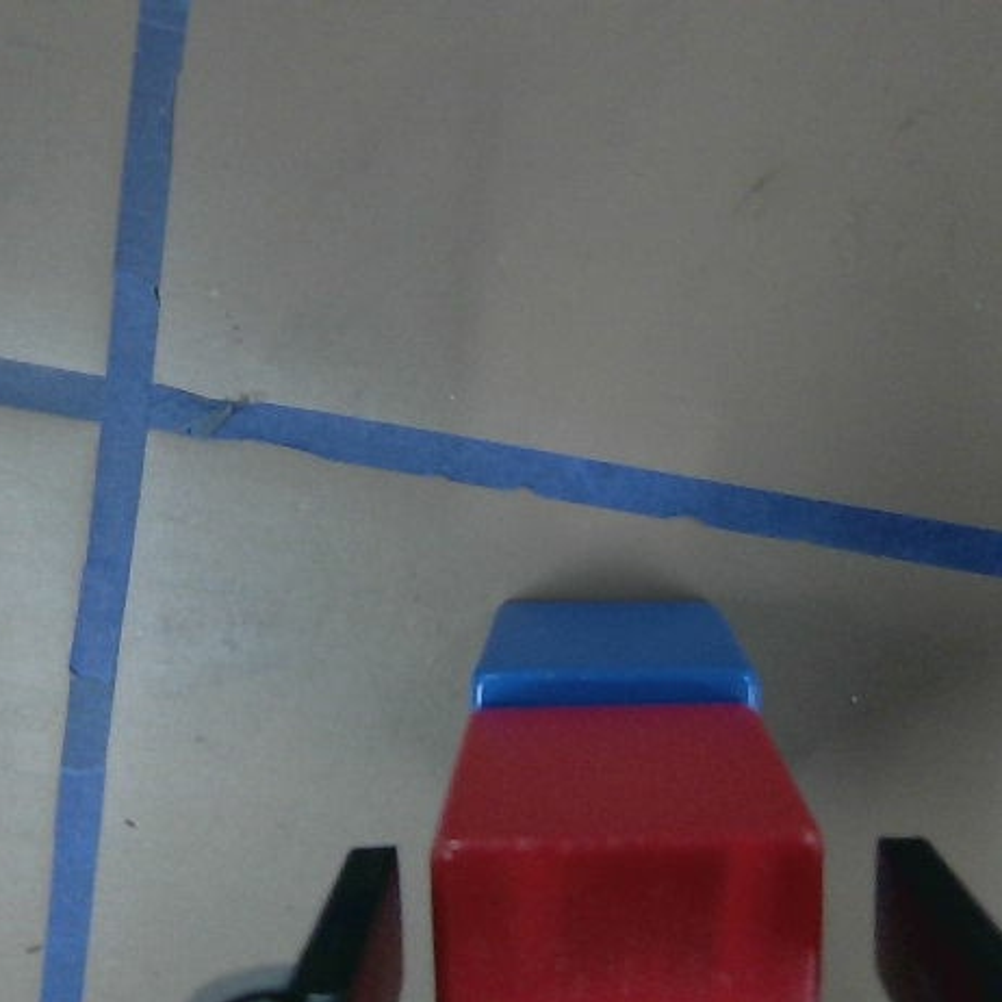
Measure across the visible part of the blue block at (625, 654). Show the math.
Actual span ≈ 4.7 cm
Opposite edges: (482, 654), (744, 654)
Span in the image = 744 - 482 = 262 px
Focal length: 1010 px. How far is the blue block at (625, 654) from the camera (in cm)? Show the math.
Depth = focal length × actual span / span in the image = 1010 × 4.7 / 262 = 18.1 cm
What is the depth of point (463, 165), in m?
0.205
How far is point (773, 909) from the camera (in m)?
0.128
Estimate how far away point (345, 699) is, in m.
0.224
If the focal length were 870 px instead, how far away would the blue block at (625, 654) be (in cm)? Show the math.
Depth = focal length × actual span / span in the image = 870 × 4.7 / 262 = 15.6 cm
